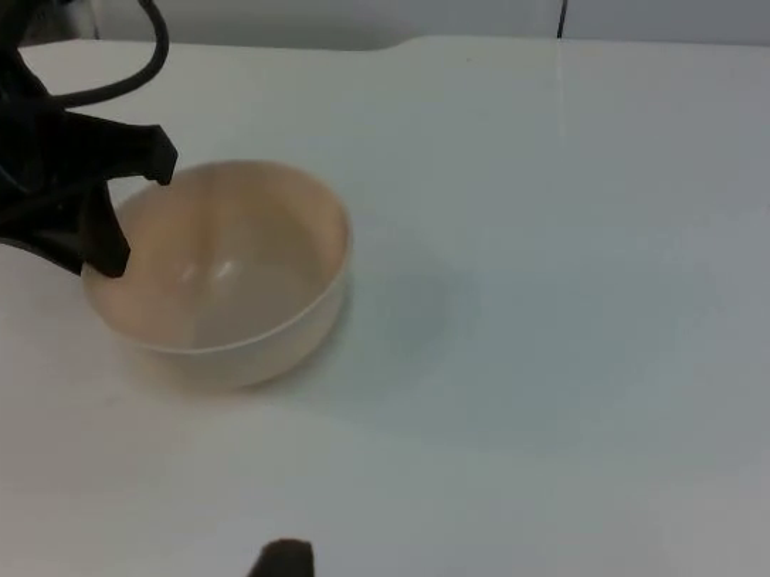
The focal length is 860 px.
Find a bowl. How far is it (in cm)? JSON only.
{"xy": [231, 287], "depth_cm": 53.9}
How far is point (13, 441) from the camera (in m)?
0.470
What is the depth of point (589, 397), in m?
0.482
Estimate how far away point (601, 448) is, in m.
0.460
